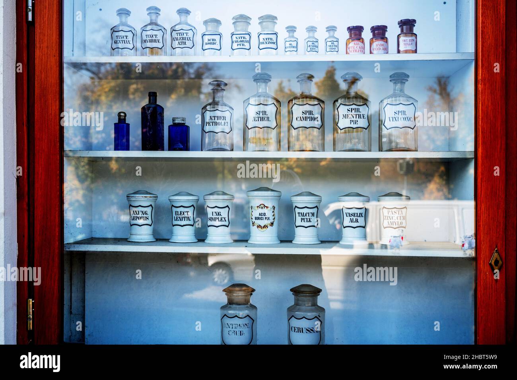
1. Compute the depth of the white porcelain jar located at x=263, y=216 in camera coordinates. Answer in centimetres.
154.6 centimetres.
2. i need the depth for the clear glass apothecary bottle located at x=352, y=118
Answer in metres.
1.553 metres.
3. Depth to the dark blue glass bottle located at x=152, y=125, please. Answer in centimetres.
159.9 centimetres.
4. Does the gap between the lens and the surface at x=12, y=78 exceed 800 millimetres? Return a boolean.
True
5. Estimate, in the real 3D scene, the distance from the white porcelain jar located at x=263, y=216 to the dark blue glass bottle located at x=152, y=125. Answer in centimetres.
39.6 centimetres.
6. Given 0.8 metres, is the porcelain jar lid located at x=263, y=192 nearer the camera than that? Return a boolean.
False
